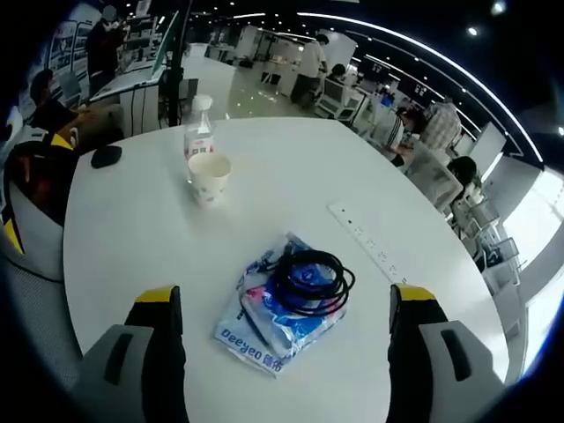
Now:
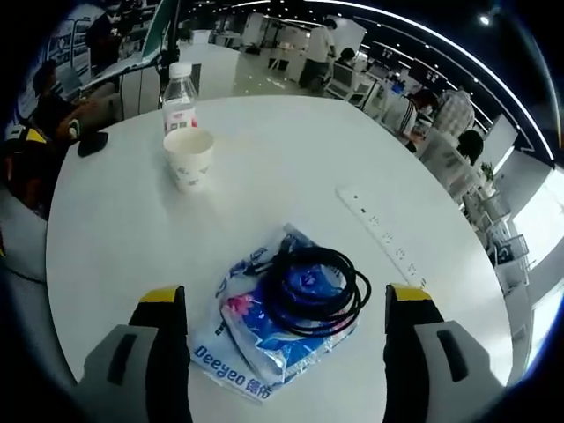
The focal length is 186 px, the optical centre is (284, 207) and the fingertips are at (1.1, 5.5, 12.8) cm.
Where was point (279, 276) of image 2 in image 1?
[284, 272]
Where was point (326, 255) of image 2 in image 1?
[320, 256]
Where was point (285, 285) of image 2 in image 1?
[290, 278]
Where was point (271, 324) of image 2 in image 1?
[281, 308]
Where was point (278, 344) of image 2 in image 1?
[287, 321]
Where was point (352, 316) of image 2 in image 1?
[343, 299]
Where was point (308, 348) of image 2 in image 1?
[311, 326]
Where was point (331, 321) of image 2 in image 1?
[327, 303]
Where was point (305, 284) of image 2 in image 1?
[304, 278]
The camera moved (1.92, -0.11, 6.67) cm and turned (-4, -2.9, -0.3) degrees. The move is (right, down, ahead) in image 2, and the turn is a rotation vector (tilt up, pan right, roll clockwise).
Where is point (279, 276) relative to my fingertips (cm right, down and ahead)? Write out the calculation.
In image 1: (284, 272)
Lens distortion: small
Without the rotation = (284, 272) rotated by (4, 2.9, 0.3) degrees = (293, 258)
Shift in y = 258 − 276 = -18 px
Pixels from centre = 258 − 207 = 51 px
Depth = (focal length × move down − pixels from centre × move ahead) ÷ shift = (186 × (-0.11) − 51 × 6.67) ÷ (-18) = (-20.46 − 340.17) ÷ (-18) = -360.63 ÷ (-18) = 20.0 cm
Right of the camera ≈ -0.6 cm
Down from the camera ≈ 7.7 cm
Offset = (right, down, depth) − fingertips = (-0.6, 7.7, 20.0) − (1.1, 5.5, 12.8) = (-1.7, 2.2, 7.2) cm
If I closed now, would that point be between the fingertips? no
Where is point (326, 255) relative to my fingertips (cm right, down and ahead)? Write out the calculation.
In image 1: (320, 256)
Lens distortion: small
Without the rotation = (320, 256) rotated by (4, 2.9, 0.3) degrees = (329, 243)
Shift in y = 243 − 255 = -12 px
Pixels from centre = 243 − 207 = 36 px
Depth = (focal length × move down − pixels from centre × move ahead) ÷ shift = (186 × (-0.11) − 36 × 6.67) ÷ (-12) = (-20.46 − 240.12) ÷ (-12) = -260.58 ÷ (-12) = 21.7 cm
Right of the camera ≈ 5.1 cm
Down from the camera ≈ 5.8 cm
Offset = (right, down, depth) − fingertips = (5.1, 5.8, 21.7) − (1.1, 5.5, 12.8) = (4.0, 0.3, 8.9) cm
If I closed now, would that point be between the fingertips? no
